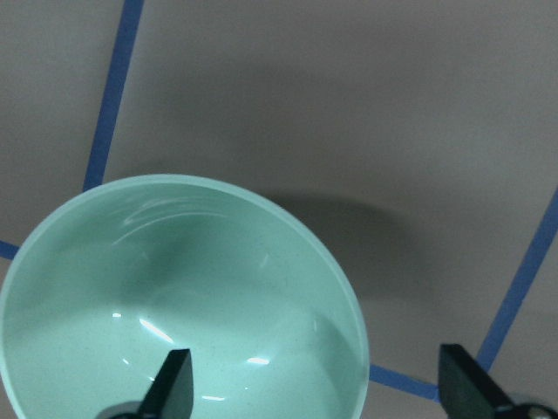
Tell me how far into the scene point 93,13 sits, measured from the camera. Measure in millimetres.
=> ~199 mm
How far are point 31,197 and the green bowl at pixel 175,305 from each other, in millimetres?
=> ~98 mm
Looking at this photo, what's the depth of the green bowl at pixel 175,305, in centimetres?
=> ~21.5 cm
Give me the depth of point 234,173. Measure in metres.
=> ~0.208 m
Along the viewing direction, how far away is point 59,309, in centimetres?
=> ~18.5 cm
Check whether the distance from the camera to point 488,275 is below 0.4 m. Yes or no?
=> yes
